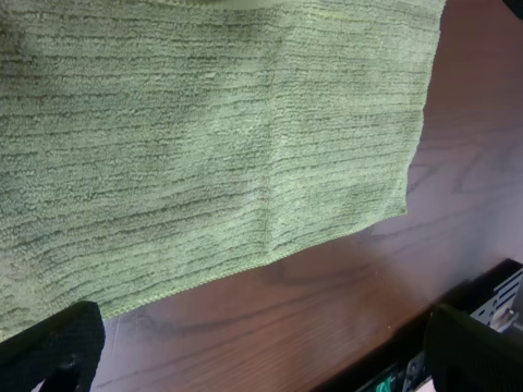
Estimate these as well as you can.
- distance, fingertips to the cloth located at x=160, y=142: 11 cm
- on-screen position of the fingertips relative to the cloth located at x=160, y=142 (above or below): below
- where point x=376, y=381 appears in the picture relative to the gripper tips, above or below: below
